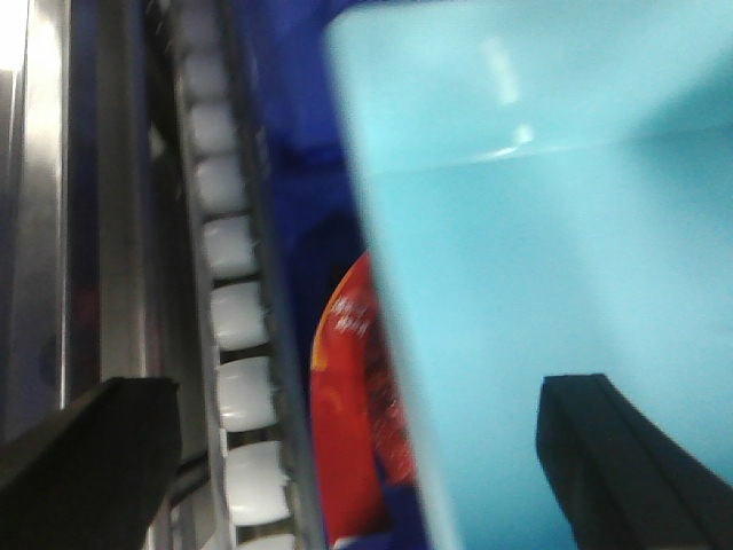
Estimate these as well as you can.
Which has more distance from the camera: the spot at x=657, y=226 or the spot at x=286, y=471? spot at x=657, y=226
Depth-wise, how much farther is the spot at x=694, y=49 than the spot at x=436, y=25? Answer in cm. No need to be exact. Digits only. 4
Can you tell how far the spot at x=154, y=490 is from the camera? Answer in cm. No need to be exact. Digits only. 11
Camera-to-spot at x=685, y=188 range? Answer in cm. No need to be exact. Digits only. 29
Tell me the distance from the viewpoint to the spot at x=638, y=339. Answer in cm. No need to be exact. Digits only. 26
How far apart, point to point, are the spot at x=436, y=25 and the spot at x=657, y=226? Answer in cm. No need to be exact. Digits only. 16
